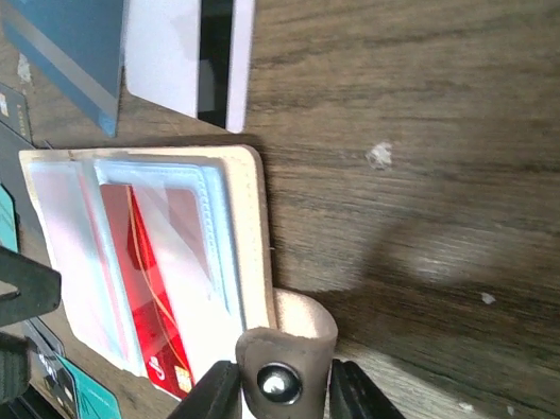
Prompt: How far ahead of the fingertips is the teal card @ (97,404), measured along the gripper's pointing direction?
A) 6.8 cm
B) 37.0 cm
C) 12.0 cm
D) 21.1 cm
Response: C

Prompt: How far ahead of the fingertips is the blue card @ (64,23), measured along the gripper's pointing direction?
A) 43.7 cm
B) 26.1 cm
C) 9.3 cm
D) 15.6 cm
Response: C

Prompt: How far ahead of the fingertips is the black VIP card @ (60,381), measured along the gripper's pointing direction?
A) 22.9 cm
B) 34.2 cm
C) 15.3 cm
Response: C

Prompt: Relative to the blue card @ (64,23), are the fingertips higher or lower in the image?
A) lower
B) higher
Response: A

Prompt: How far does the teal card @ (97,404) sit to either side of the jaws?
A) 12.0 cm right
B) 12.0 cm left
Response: B

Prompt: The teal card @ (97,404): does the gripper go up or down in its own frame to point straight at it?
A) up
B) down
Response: B

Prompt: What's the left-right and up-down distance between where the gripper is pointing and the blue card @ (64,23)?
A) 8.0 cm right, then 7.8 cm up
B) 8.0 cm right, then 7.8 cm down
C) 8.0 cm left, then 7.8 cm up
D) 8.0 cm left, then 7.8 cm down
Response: C

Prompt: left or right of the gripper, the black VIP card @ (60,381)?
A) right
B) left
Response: B

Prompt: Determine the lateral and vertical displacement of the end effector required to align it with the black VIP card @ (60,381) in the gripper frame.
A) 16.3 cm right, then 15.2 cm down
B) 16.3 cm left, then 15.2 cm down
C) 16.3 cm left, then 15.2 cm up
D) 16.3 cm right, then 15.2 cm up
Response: B

